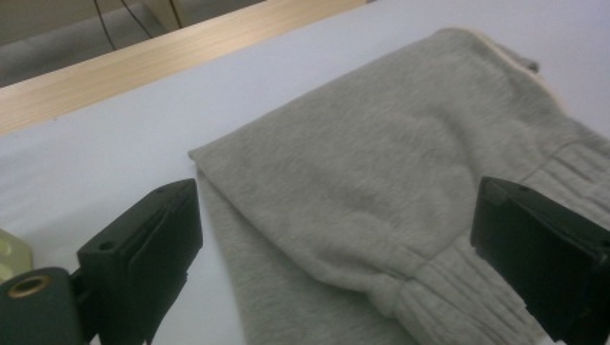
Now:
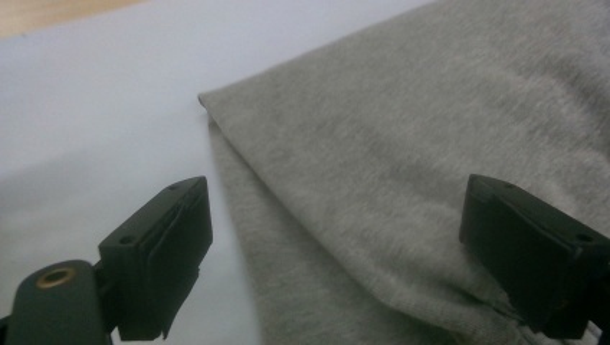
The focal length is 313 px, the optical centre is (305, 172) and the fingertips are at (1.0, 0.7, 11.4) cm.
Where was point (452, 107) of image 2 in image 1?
[369, 143]
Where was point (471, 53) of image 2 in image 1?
[382, 104]
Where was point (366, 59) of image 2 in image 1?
[308, 115]
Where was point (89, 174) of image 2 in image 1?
[108, 217]
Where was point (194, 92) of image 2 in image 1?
[185, 150]
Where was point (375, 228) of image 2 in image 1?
[315, 233]
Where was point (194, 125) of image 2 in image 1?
[186, 174]
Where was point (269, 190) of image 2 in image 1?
[241, 214]
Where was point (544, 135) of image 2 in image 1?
[431, 158]
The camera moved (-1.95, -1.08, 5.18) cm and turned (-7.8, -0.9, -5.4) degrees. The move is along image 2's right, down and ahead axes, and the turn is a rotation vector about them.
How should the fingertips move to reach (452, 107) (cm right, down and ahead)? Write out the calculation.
Same point in image 1: (369, 143)
Lens distortion: small
Without the rotation = (369, 143) rotated by (7.8, 0.9, 5.4) degrees = (380, 106)
Shift in x = 380 - 452 = -72 px
Pixels from centre = 380 - 305 = 75 px
Depth = (focal length * move right - pixels from centre * move ahead) / shift = (313 * (-1.95) - 75 * 5.18) / (-72) = (-610.35 - 388.5) / (-72) = -998.85 / (-72) = 13.9 cm
Right of the camera = (x - centre x) * depth / focal length = (452 - 305) * 13.9 / 313 = 6.5 cm
Down from the camera = (y - centre y) * depth / focal length = (107 - 172) * 13.9 / 313 = -2.9 cm
From the fingertips = (right, down, depth) - fingertips = (6.5, -2.9, 13.9) - (1.0, 0.7, 11.4) = (5.5, -3.6, 2.5) cm
Between the fingers? no
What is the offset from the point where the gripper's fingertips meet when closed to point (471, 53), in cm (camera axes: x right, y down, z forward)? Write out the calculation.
Same point in image 1: (382, 104)
Lens distortion: small
Without the rotation = (382, 104) rotated by (7.8, 0.9, 5.4) degrees = (399, 66)
Shift in x = 399 - 471 = -72 px
Pixels from centre = 399 - 305 = 94 px
Depth = (focal length * move right - pixels from centre * move ahead) / shift = (313 * (-1.95) - 94 * 5.18) / (-72) = (-610.35 - 486.92) / (-72) = -1097.27 / (-72) = 15.2 cm
Right of the camera = (x - centre x) * depth / focal length = (471 - 305) * 15.2 / 313 = 8.1 cm
Down from the camera = (y - centre y) * depth / focal length = (53 - 172) * 15.2 / 313 = -5.8 cm
From the fingertips = (right, down, depth) - fingertips = (8.1, -5.8, 15.2) - (1.0, 0.7, 11.4) = (7.1, -6.5, 3.8) cm
Between the fingers? no
